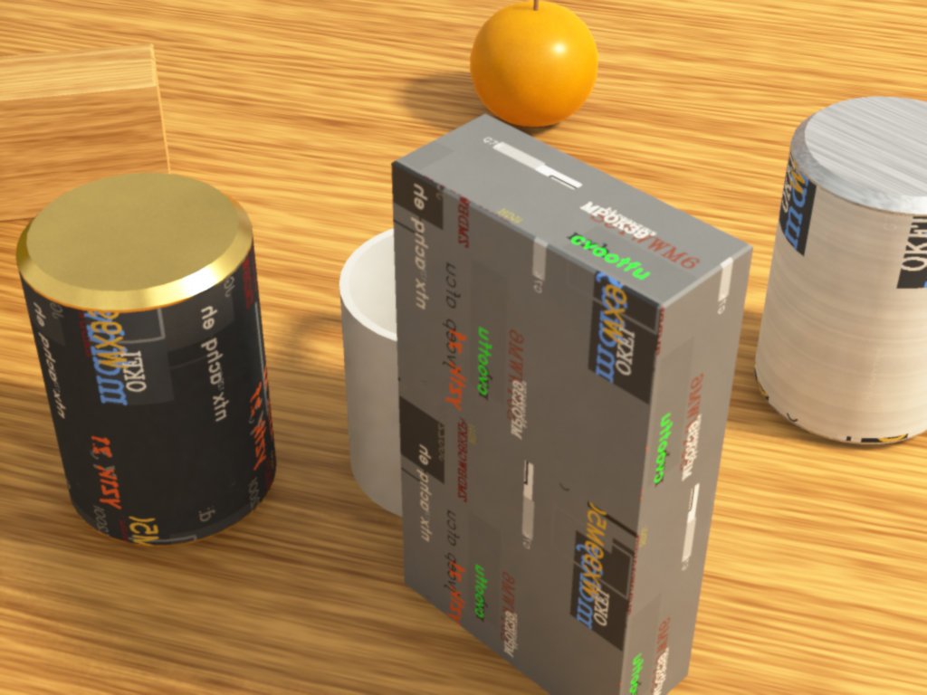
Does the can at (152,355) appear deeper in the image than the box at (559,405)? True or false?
True.
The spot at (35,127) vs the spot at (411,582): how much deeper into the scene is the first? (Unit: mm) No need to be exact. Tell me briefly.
Depth difference is 145 millimetres.
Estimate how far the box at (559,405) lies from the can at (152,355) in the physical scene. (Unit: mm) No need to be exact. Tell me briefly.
I'd say 137 millimetres.
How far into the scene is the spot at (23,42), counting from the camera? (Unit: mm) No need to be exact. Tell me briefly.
It's 801 millimetres away.
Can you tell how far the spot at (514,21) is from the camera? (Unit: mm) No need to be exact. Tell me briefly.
Estimated at 702 millimetres.
